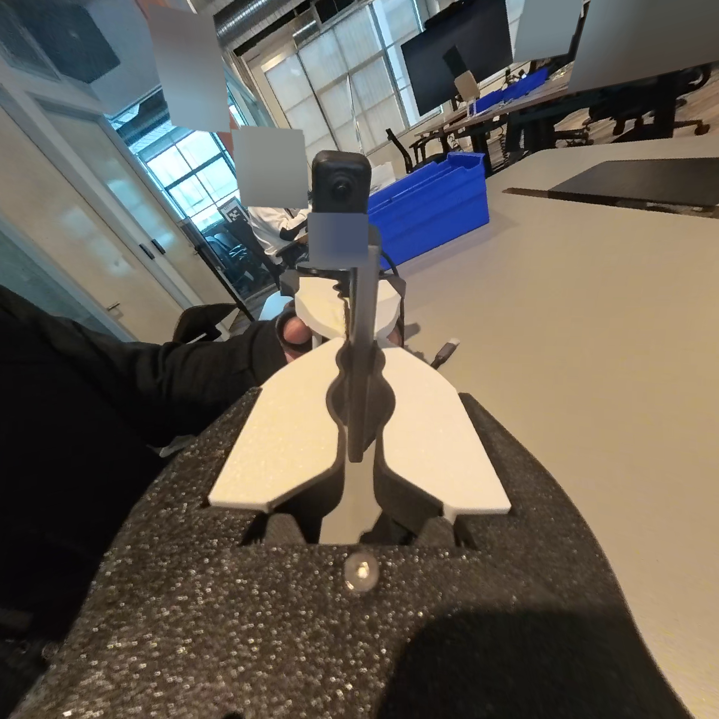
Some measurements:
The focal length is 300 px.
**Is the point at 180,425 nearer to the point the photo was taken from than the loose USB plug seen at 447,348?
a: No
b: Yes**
a

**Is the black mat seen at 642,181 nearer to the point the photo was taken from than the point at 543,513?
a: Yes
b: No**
b

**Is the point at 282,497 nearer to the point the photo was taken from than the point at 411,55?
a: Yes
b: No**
a

